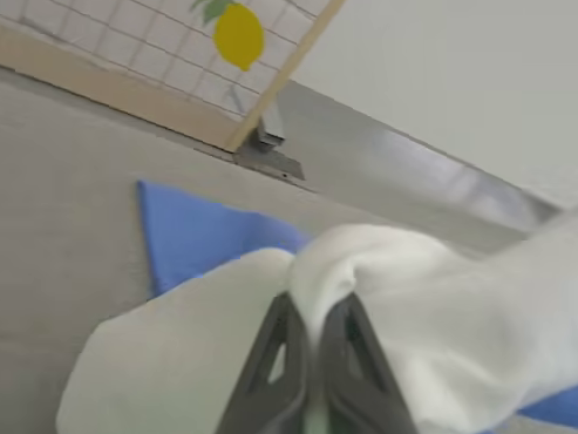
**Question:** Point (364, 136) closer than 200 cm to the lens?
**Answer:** Yes.

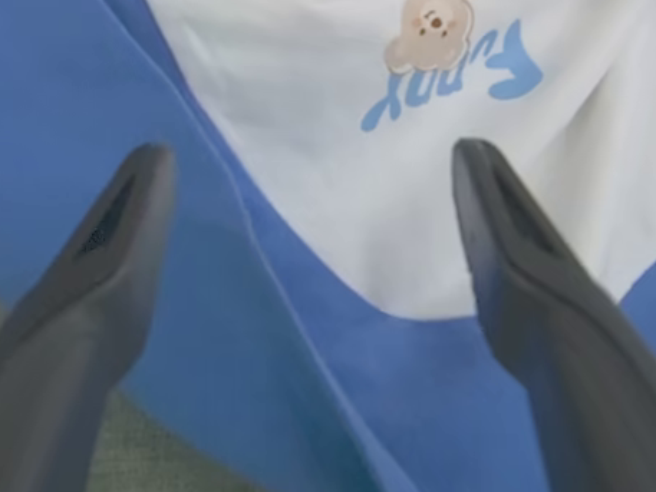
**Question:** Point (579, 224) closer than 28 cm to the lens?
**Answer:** Yes.

